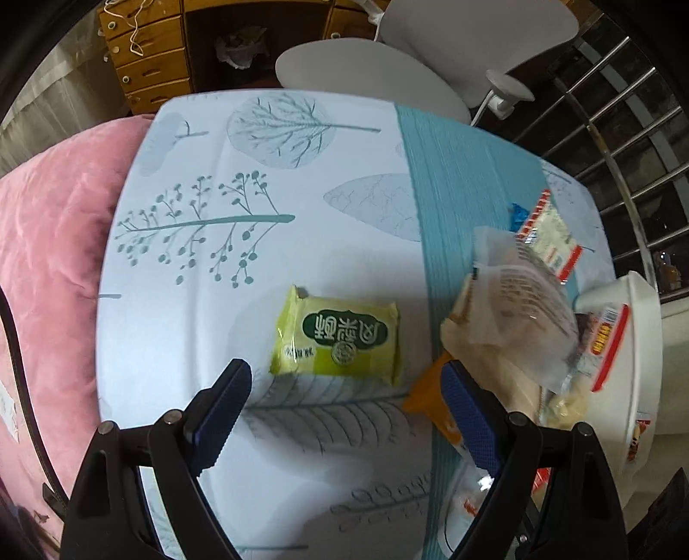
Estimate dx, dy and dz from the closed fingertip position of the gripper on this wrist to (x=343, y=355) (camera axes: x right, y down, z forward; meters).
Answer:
(0.001, -0.002, 0.005)

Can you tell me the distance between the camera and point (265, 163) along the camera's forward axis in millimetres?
168

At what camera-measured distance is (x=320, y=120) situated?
18.7 centimetres

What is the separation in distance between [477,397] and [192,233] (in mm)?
175

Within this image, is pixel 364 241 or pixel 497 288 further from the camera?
pixel 364 241

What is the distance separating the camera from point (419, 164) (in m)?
0.20

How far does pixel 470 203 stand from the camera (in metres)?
0.20

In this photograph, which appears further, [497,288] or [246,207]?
[246,207]

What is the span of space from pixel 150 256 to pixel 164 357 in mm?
65

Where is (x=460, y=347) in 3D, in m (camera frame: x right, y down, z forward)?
(0.069, 0.032, 0.142)

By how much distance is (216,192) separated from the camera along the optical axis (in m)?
0.16

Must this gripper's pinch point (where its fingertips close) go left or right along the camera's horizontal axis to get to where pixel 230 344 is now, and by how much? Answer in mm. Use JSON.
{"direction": "left", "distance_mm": 63}

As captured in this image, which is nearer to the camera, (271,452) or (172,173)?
(271,452)

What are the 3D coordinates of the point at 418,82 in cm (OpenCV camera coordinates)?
(20.4, -55.7, 52.2)

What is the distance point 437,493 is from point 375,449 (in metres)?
0.07

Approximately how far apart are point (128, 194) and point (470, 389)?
242mm

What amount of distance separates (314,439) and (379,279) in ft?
0.35

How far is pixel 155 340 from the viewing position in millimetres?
129

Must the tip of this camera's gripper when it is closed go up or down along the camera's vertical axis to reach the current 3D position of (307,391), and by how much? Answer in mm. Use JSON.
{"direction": "down", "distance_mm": 22}

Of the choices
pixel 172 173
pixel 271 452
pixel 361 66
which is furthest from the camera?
pixel 361 66

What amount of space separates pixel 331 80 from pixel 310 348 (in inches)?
23.89

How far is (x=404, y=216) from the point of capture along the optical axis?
0.18 m

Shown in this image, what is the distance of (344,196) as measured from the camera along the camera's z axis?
0.17 m

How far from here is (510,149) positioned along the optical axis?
0.24 m

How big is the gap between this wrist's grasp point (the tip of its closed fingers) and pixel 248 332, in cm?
5.5

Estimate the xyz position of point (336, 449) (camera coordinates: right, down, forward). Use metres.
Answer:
(-0.003, 0.093, 0.138)

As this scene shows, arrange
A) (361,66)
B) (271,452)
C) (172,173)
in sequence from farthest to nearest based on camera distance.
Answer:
1. (361,66)
2. (172,173)
3. (271,452)
